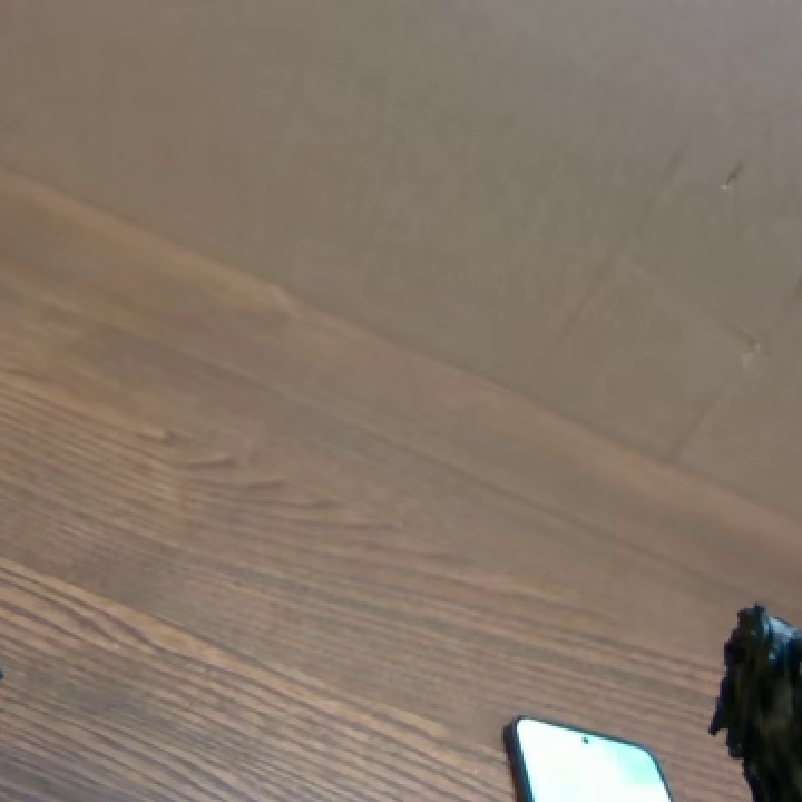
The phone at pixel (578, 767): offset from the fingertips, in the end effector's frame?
Right by 106 mm, down by 206 mm, forward by 139 mm.
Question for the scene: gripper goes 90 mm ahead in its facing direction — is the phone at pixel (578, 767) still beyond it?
Yes.
